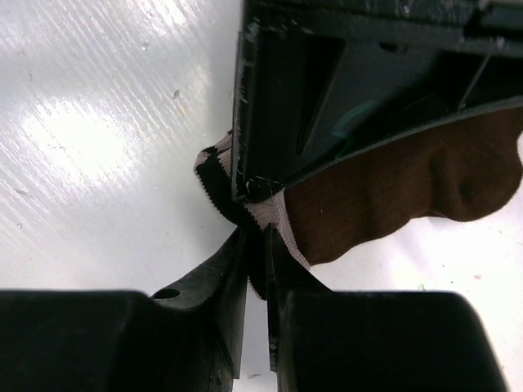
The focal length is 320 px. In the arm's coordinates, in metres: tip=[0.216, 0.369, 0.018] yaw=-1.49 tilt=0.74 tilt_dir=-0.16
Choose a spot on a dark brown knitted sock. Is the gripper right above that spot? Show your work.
Dark brown knitted sock: pixel (456, 171)
Going straight down, the gripper lands at: (253, 228)
Offset right in the image ~ 0.104 m
Offset up in the image ~ 0.028 m
Image right, in the arm's axes = (cos(yaw), sin(yaw)) = (cos(-1.49), sin(-1.49)) = (0.081, -0.997)
Image up, in the arm's axes = (-sin(yaw), cos(yaw)) = (0.997, 0.081)
Move = offset right * image right + offset up * image up = 0.104 * (0.081, -0.997) + 0.028 * (0.997, 0.081) = (0.036, -0.101) m
Target = tip + move = (0.216, 0.369) + (0.036, -0.101) = (0.252, 0.268) m
Distance to move = sqrt(0.036**2 + (-0.101)**2) = 0.107 m
Lined up (within 0.02 m)? 0.107 >= 0.02, so no
